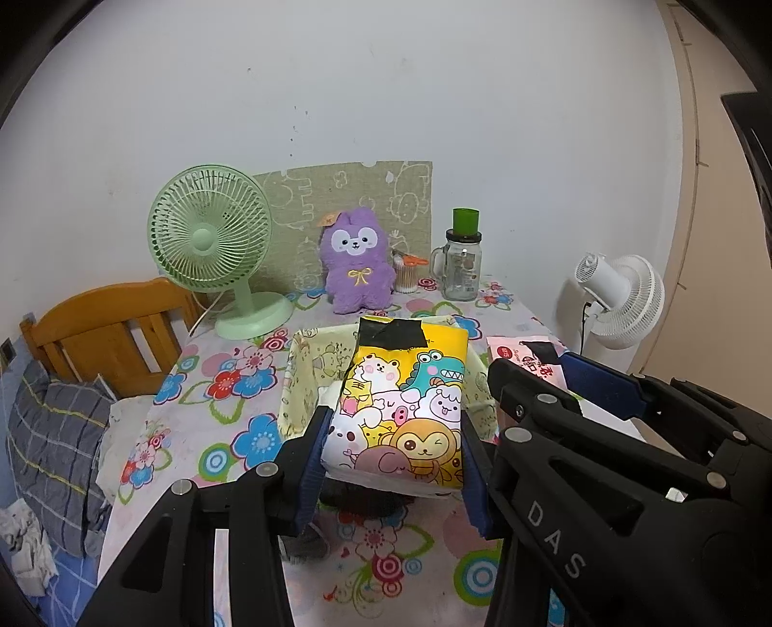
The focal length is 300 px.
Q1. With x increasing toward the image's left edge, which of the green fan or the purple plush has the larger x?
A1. the green fan

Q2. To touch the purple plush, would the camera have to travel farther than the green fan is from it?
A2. yes

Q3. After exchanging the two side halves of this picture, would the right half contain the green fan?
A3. yes

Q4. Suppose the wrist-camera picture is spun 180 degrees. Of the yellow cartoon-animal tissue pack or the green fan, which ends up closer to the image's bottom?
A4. the green fan

